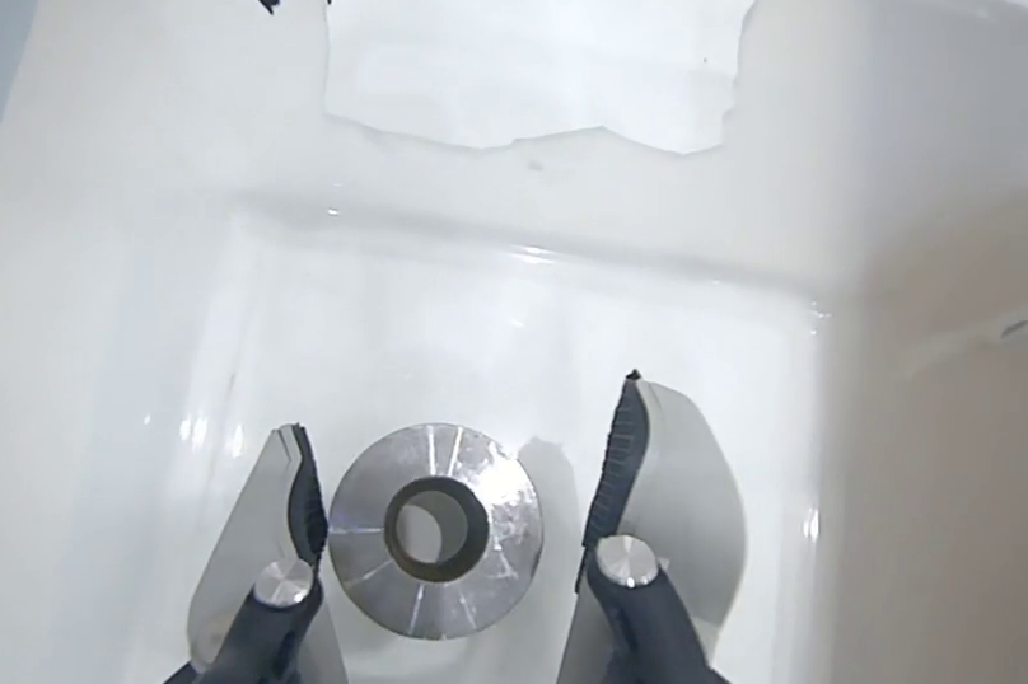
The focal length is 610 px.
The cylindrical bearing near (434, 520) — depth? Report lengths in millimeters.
The camera is 109 mm from the cylindrical bearing near (434, 520).
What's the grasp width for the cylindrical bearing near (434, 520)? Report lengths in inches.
About 1.5 in.
